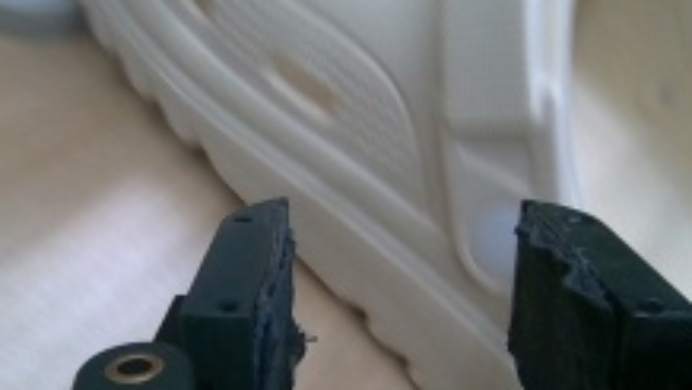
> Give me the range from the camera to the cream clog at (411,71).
~13.3 cm
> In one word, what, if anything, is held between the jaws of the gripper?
Nothing
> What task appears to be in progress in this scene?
The gripper appears to be approaching a cream shoe, possibly in order to pick it up.
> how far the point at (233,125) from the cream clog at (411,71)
~4.9 cm
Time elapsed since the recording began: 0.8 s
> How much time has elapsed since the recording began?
The elapsed time is 0.8 s.
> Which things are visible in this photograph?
A cream clog-style shoe, two dark gripper jaws, a pale tan surface and part of a greyish object at the top left are visible.
